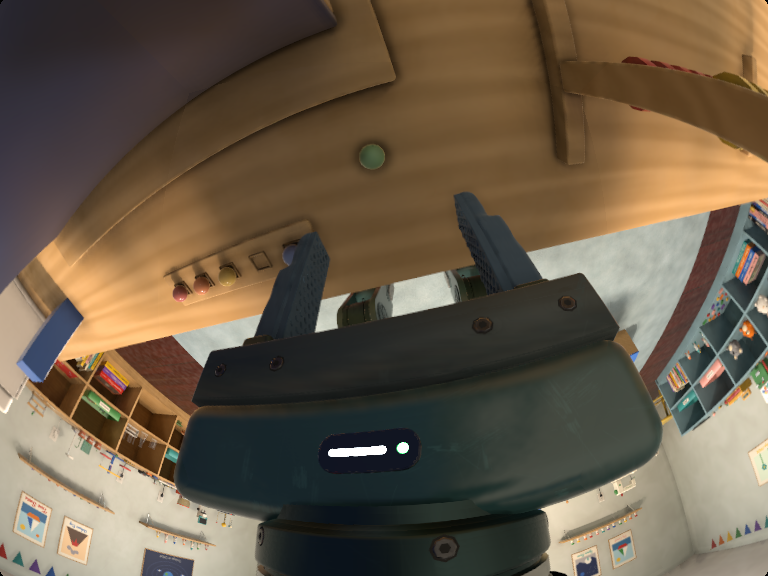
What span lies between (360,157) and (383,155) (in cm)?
1.4

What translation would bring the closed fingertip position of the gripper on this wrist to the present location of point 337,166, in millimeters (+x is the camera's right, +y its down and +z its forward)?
(-32, -47, 24)

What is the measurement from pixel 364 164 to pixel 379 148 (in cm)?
1.3

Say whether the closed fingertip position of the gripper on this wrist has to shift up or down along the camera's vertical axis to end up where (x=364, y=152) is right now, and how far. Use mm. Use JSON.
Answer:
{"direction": "up", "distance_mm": 48}

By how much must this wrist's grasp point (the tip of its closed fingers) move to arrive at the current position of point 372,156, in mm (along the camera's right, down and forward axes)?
(-9, -45, 6)

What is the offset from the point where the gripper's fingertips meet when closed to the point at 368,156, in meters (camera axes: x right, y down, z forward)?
(-0.011, -0.045, 0.006)

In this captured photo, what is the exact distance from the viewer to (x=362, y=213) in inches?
7.70

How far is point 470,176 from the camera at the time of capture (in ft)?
0.58

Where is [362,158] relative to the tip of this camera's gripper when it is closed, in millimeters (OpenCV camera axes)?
(-15, -45, 9)

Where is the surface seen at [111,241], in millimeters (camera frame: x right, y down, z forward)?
(-278, -47, 198)

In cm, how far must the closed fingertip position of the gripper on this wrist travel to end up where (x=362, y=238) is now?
6.2

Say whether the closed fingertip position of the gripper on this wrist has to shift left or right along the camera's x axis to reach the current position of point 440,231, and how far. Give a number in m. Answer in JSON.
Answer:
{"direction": "right", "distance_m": 0.039}

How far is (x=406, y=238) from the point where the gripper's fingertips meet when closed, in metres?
0.06

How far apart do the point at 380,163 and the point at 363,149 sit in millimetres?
13

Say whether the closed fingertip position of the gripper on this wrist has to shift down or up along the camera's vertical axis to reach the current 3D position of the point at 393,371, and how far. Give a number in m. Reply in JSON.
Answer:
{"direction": "down", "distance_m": 0.049}

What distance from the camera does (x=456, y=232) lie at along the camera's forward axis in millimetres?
205

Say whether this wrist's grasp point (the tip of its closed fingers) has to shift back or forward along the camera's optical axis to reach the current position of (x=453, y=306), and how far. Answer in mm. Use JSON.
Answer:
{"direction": "back", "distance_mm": 84}

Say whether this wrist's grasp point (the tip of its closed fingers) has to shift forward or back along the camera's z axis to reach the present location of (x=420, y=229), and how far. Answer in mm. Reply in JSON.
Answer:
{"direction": "forward", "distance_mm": 54}

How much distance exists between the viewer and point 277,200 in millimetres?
187

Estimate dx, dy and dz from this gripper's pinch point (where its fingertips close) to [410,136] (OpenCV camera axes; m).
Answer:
(0.014, -0.062, 0.012)
